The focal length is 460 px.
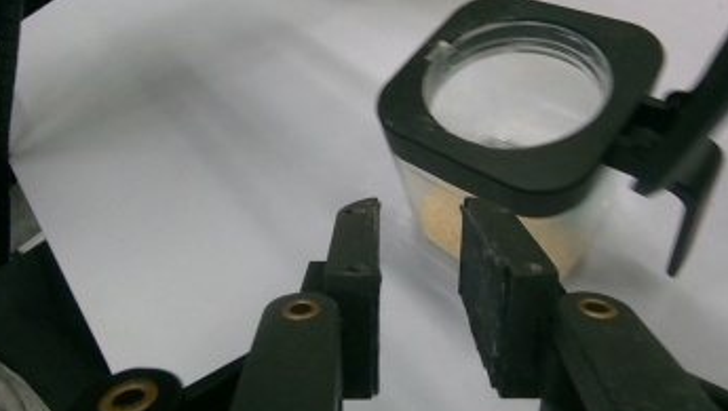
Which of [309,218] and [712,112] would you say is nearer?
[712,112]

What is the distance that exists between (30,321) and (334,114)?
0.695 ft

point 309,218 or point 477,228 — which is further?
point 309,218

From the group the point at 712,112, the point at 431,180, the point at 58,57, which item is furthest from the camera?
the point at 58,57

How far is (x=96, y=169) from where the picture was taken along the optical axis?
1.023ft

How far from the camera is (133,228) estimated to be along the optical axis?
27.4 cm

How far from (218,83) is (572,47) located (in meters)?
0.24

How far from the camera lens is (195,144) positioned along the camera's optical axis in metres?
0.30

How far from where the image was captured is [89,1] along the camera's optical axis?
44.0 cm

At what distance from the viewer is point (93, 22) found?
0.42 m

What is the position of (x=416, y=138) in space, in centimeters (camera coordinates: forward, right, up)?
(14.0, 1.6, 2.1)

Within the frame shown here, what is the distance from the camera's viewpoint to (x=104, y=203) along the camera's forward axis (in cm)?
29.2

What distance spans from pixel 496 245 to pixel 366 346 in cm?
2.9

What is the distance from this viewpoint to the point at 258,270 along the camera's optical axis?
23.3 cm

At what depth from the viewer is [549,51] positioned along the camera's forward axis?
0.510ft

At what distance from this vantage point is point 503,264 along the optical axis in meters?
0.07

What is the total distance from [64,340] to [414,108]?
0.24 meters

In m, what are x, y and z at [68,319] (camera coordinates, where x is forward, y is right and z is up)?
(0.264, -0.166, -0.064)

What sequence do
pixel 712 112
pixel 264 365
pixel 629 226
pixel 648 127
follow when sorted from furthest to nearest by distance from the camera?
1. pixel 629 226
2. pixel 648 127
3. pixel 712 112
4. pixel 264 365

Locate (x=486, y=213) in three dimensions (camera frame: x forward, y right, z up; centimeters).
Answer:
(9.3, 2.5, -0.2)

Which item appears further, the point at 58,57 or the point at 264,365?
the point at 58,57

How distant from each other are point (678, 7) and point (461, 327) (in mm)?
217

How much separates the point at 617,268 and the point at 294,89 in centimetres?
21.3
